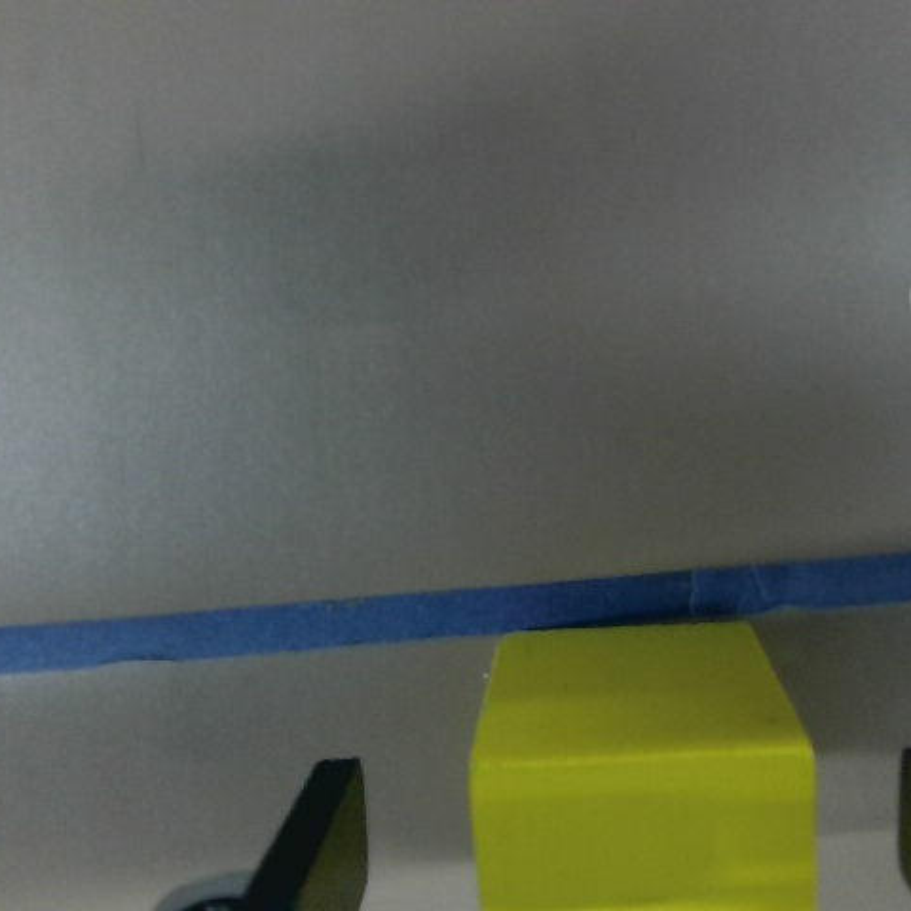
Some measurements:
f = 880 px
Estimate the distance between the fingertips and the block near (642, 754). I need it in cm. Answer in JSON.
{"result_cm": 3.9}
